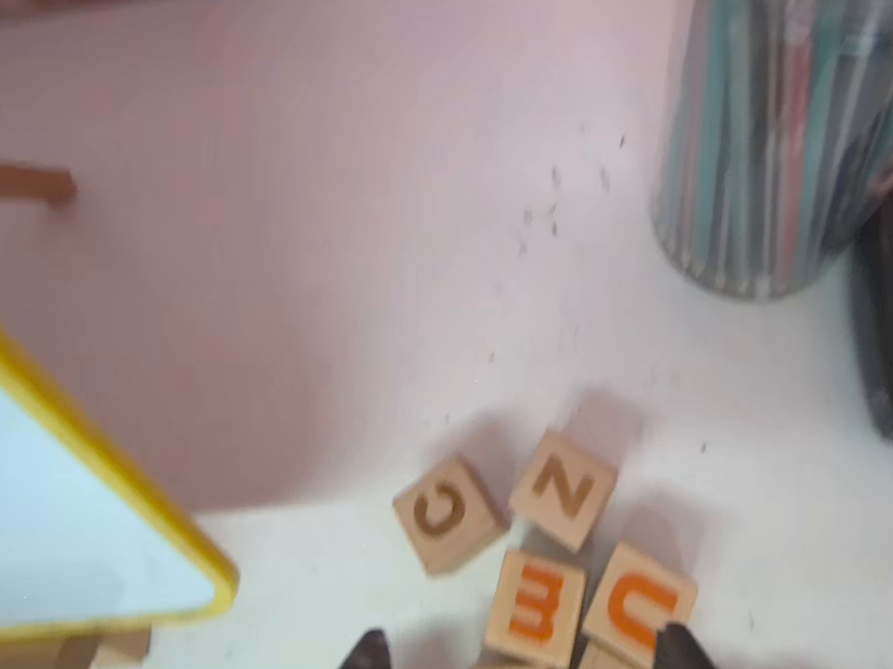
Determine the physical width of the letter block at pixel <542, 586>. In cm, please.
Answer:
3.0
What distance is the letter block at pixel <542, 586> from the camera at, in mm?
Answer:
201
